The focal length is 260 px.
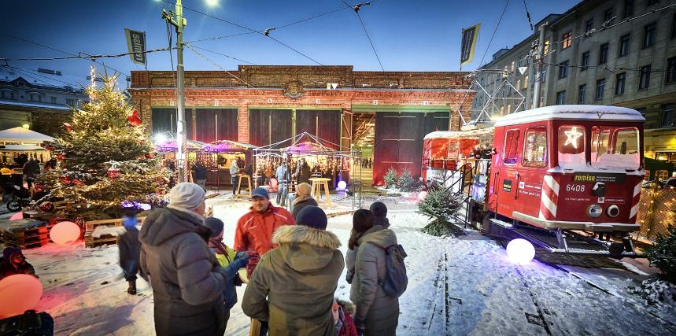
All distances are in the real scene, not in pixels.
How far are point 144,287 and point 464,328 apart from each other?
5255 mm

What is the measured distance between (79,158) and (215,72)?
462 inches

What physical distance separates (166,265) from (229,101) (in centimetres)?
1673

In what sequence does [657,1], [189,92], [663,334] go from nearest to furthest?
[663,334] → [189,92] → [657,1]

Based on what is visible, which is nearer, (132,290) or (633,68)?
(132,290)

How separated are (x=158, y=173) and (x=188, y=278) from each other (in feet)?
23.0

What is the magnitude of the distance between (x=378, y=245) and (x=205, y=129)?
17517 mm

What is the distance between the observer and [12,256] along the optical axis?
366cm

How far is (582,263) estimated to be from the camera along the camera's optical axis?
6.00m

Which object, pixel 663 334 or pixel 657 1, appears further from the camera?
pixel 657 1

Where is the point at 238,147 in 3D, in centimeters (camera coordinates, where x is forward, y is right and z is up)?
(1533, -577, 119)

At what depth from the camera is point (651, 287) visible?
14.4 ft

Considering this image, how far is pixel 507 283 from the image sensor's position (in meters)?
4.98

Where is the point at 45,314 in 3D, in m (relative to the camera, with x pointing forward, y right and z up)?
(2.74, -3.05, -1.52)

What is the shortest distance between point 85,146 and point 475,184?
11.0m

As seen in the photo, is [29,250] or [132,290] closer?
[132,290]

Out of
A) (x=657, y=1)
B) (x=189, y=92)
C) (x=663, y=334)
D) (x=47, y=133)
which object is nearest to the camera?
(x=663, y=334)

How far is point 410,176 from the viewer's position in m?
16.4

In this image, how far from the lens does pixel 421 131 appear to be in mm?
16859

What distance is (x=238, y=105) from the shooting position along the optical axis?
55.2 ft

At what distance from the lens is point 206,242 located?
217 centimetres

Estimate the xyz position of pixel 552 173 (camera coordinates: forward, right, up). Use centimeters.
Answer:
(558, 455, -12)

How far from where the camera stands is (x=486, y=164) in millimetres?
7895
